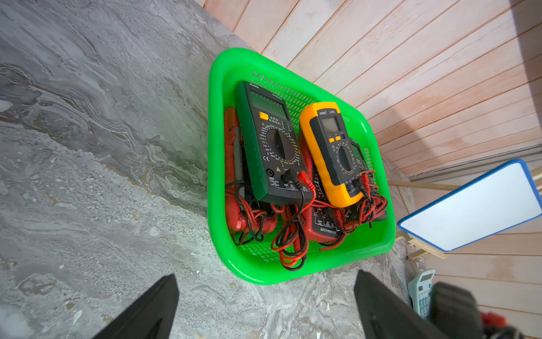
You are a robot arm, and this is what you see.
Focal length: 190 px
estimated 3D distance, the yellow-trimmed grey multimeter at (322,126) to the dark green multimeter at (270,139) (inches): 3
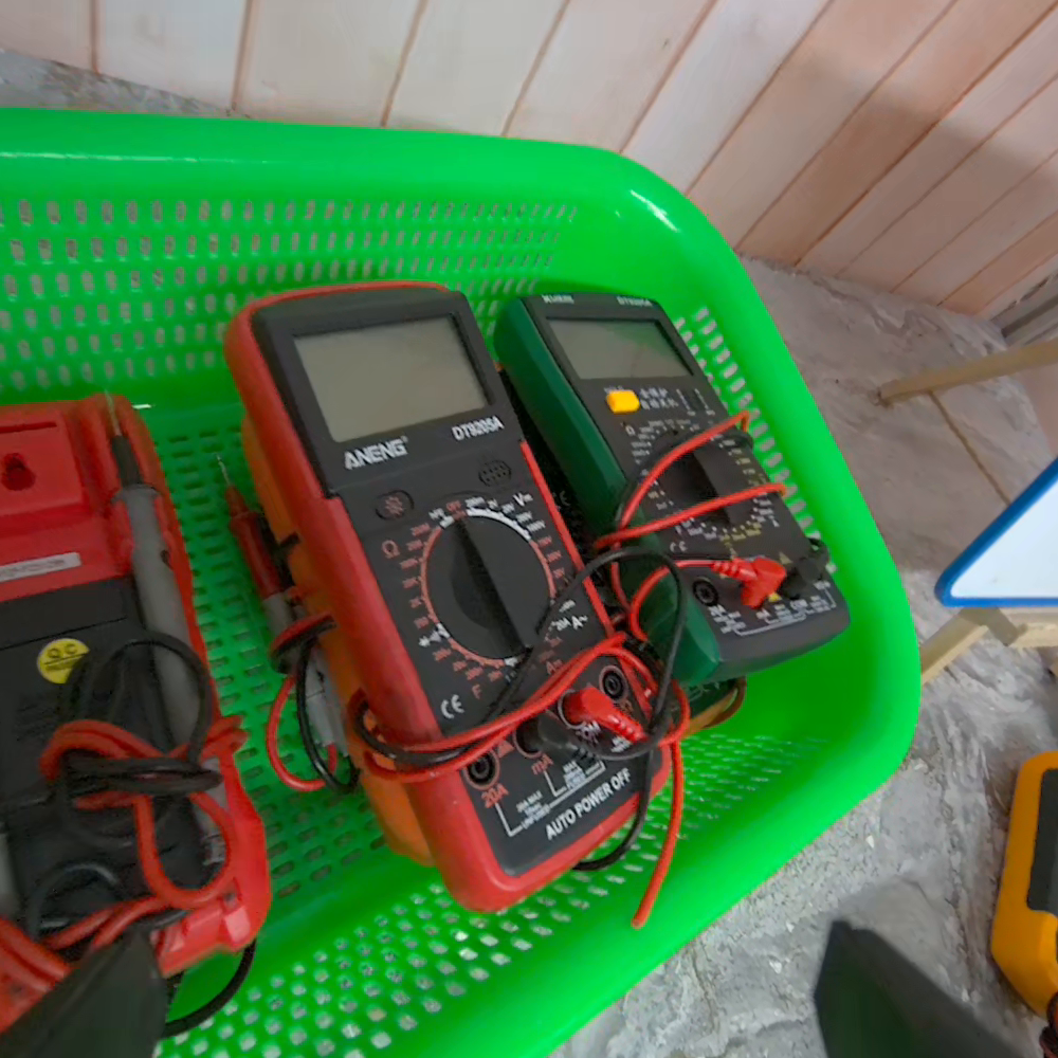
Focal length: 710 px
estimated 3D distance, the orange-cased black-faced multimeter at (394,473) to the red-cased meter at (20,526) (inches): 4
